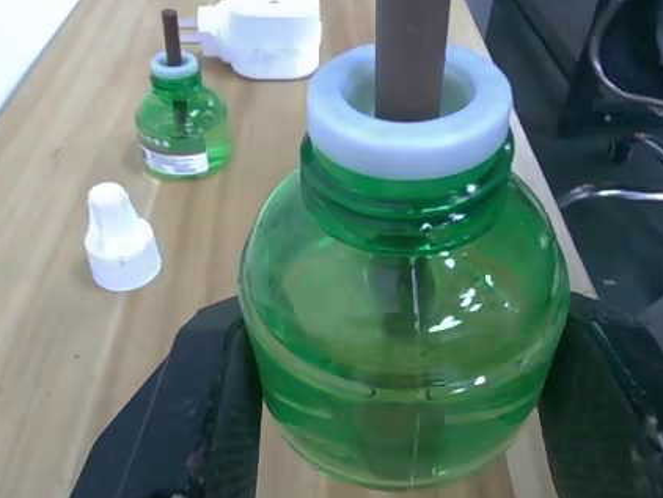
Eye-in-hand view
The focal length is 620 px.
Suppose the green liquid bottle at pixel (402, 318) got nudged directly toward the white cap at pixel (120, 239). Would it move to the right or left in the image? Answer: Left
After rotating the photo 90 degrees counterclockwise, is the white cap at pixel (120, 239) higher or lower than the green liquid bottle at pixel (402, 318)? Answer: Lower
